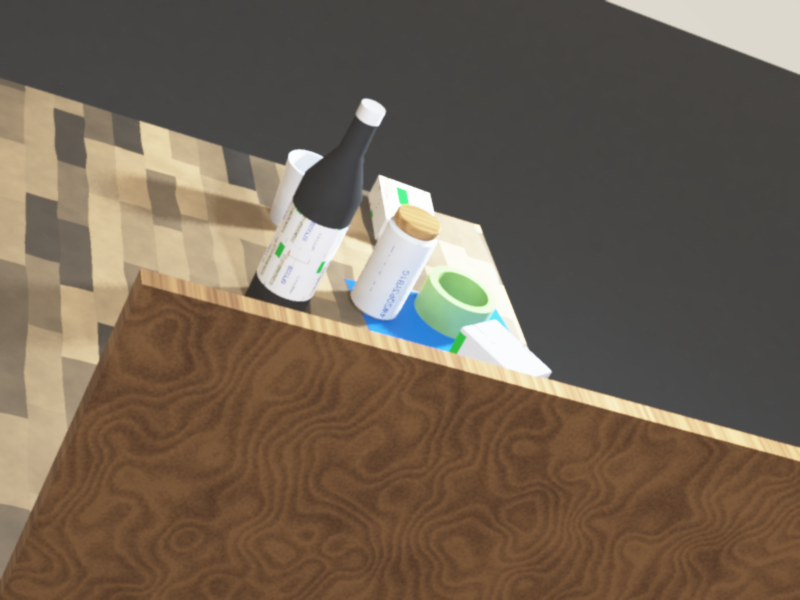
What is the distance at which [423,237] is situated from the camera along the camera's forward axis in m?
2.122

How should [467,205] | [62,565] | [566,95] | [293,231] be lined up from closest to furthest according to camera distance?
1. [62,565]
2. [293,231]
3. [467,205]
4. [566,95]

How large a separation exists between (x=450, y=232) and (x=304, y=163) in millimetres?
300

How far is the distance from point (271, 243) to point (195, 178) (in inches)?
10.87

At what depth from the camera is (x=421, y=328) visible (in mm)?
2221

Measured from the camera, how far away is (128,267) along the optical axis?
2.030 metres

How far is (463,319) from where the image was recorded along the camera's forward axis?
7.289 ft

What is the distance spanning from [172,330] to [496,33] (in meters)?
5.032

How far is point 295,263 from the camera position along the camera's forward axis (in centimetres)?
202.7

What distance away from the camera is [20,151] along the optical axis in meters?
2.135

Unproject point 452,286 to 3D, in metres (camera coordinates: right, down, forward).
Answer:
(0.071, -0.018, 2.297)

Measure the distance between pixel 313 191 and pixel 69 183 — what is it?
34.4 centimetres

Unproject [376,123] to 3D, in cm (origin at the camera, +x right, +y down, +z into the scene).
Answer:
(-2.7, -20.5, 196.0)

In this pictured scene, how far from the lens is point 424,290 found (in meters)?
2.245

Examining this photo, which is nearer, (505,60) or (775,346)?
(775,346)

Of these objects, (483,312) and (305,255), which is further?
(483,312)

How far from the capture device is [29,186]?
2.078 m
